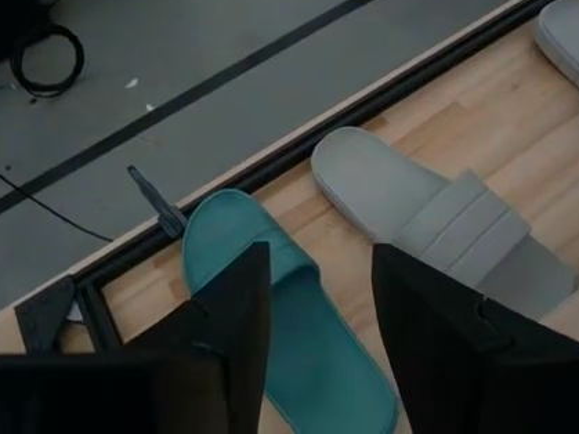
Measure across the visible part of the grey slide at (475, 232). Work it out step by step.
Real size ≈ 25.1 cm
Edge pixels: (314, 153), (572, 280)
Size in pixels = sqrt((572 - 314)^2 + (280 - 153)^2) = 288 px
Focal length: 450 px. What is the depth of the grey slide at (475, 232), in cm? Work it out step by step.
Depth = focal length * real size / size in pixels = 450 * 25.1 / 288 = 39.2 cm
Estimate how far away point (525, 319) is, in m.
0.068
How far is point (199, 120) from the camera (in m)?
1.670
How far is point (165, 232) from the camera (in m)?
0.452
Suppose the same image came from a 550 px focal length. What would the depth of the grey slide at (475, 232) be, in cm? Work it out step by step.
Depth = focal length * real size / size in pixels = 550 * 25.1 / 288 = 47.9 cm
